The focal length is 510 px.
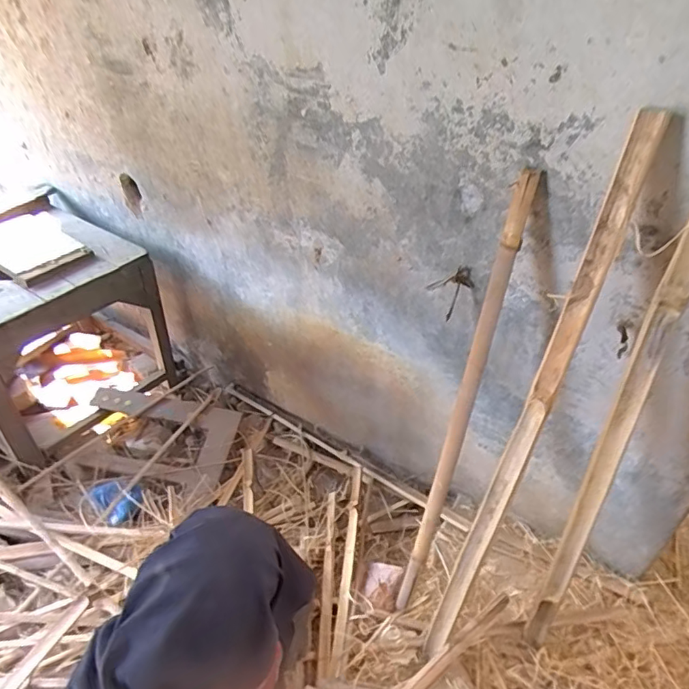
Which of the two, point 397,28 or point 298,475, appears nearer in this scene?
point 397,28

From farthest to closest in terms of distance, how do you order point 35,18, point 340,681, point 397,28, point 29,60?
point 29,60 > point 35,18 > point 340,681 > point 397,28

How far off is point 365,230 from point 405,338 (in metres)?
0.22

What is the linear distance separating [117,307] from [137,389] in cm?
25.1

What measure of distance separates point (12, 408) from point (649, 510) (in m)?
1.25

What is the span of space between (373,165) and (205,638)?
65.1cm

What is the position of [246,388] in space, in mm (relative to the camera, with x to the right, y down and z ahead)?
(-256, 116, 1350)

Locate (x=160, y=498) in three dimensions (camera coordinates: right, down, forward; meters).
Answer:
(-0.398, 0.333, 1.113)

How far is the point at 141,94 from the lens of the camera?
41.16 inches

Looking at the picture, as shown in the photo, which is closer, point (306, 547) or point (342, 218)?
point (342, 218)

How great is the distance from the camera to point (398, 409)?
1080 mm

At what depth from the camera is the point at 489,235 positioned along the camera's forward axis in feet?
2.45

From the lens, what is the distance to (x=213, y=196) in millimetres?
1015

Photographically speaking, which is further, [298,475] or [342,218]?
[298,475]

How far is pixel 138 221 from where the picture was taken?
1206mm

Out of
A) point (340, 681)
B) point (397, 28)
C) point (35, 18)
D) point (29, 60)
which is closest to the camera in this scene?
point (397, 28)

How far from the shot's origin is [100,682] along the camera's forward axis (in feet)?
1.40

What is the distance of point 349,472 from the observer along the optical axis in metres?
1.18

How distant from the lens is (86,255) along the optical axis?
1.13 metres

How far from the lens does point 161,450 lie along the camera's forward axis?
1.22 meters

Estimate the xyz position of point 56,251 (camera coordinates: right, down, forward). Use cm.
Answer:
(-63.2, -20.3, 113.0)

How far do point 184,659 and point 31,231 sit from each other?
43.09 inches

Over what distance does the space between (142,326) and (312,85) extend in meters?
0.95
